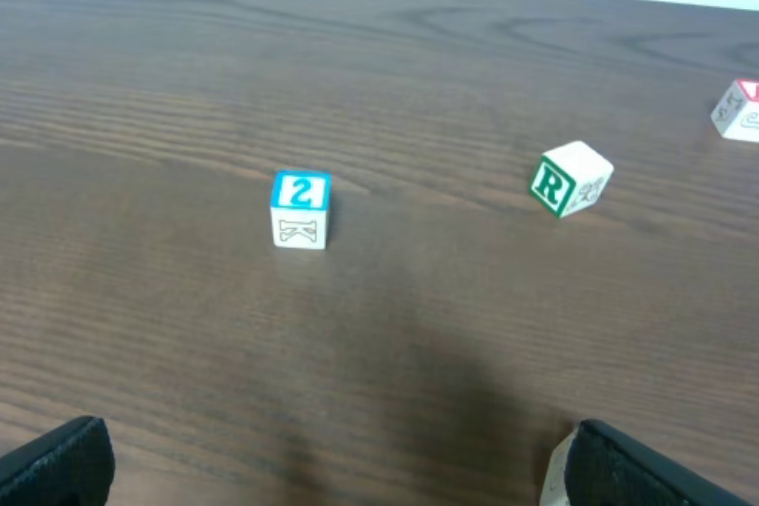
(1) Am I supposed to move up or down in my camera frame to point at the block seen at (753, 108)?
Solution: up
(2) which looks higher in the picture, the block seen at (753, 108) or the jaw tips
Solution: the block seen at (753, 108)
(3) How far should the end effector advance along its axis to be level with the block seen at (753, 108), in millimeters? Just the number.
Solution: 281
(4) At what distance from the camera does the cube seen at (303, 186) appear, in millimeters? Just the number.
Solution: 265
